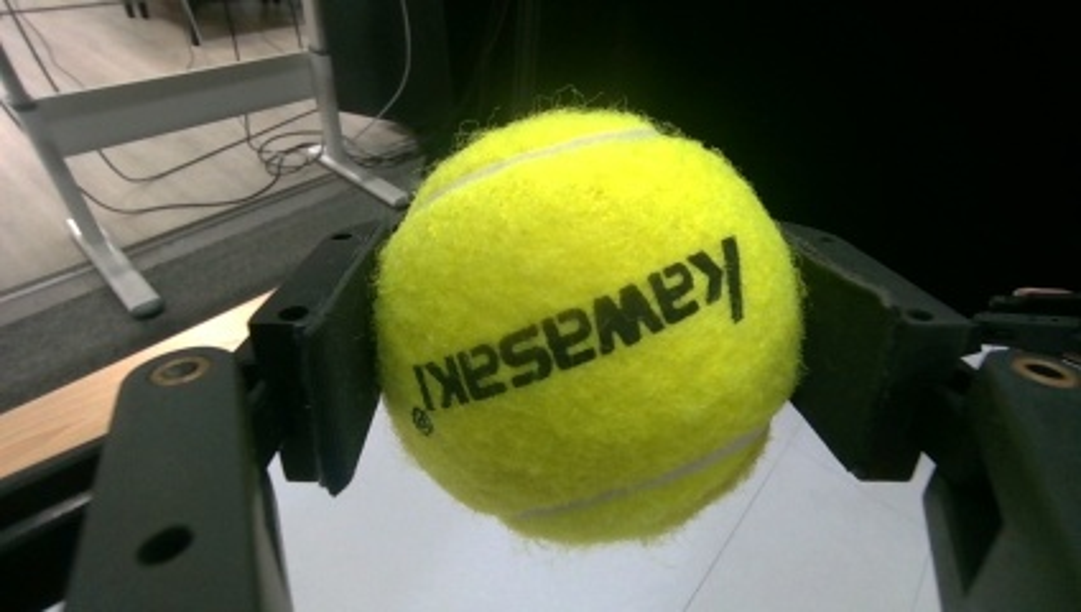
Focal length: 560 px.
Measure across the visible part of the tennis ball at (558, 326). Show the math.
Physical size: about 5.3 cm
Edge pixels: (378, 326), (801, 326)
Apparent size = 801 - 378 = 423 px
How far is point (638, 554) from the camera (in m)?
0.304
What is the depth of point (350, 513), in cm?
30.7
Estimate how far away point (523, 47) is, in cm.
146.4
